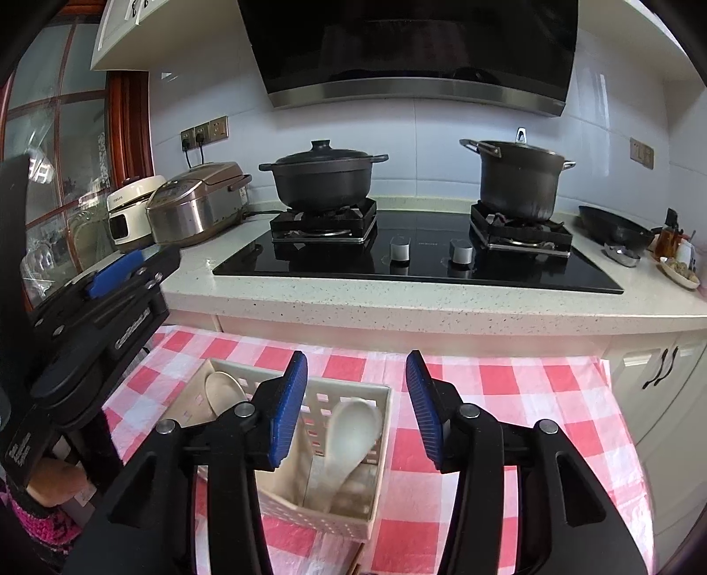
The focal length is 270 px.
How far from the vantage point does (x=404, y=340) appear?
38.5 cm

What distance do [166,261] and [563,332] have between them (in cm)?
46.8

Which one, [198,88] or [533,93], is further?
[198,88]

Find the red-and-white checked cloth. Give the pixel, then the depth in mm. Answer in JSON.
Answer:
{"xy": [508, 399], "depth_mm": 302}

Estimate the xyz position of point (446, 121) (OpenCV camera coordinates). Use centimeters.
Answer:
(28.2, -53.0, 69.6)

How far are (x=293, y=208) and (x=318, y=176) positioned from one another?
10.8 centimetres

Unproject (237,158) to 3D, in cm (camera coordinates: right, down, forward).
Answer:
(-44.5, -50.3, 87.0)

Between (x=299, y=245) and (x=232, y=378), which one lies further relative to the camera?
(x=299, y=245)

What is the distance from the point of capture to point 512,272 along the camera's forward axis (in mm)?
410

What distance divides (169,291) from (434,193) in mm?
789

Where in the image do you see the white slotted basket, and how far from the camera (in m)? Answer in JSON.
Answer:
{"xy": [354, 447], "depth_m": 0.173}

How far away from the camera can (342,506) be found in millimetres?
194

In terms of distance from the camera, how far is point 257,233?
0.691 meters

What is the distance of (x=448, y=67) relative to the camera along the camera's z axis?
0.508 metres

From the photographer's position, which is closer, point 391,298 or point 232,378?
point 232,378

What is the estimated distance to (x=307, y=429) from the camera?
0.675 feet

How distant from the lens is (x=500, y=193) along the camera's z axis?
48.3 centimetres

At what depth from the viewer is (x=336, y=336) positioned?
16.00 inches

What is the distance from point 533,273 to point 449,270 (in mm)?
163
